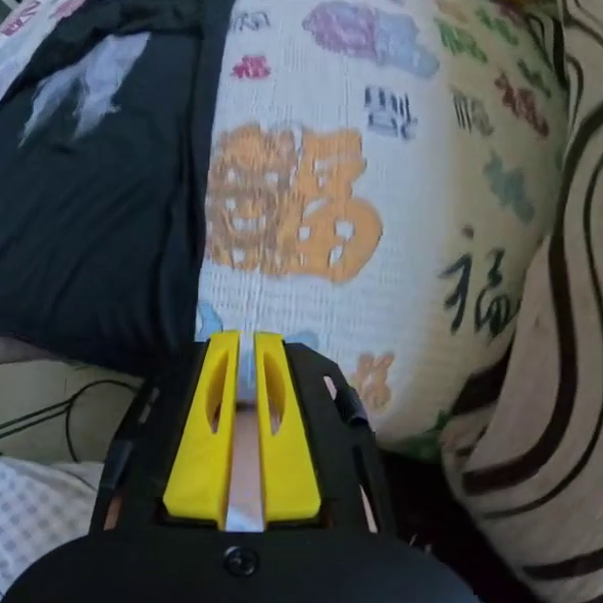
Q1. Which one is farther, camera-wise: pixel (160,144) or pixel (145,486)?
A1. pixel (160,144)

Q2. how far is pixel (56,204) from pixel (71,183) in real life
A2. 2.9 centimeters

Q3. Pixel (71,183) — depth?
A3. 22.7 centimeters

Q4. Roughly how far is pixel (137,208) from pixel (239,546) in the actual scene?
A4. 26.6 centimeters

